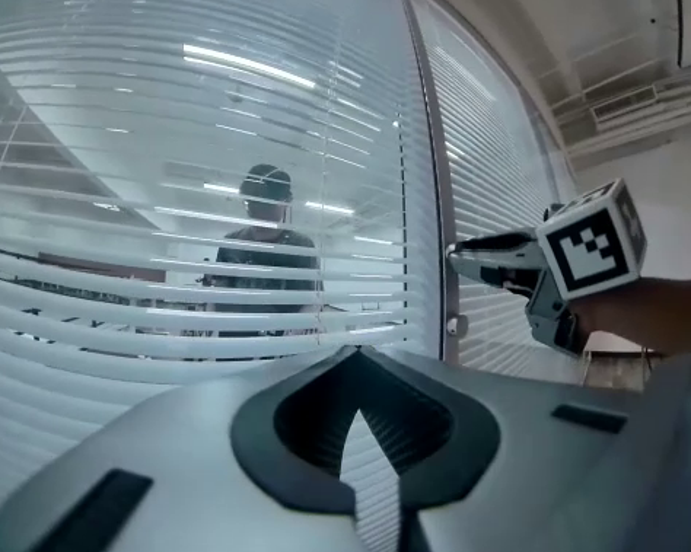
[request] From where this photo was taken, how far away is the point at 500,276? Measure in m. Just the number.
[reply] 0.185
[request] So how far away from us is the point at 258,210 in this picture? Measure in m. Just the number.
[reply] 0.187
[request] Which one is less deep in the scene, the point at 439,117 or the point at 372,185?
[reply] point at 372,185
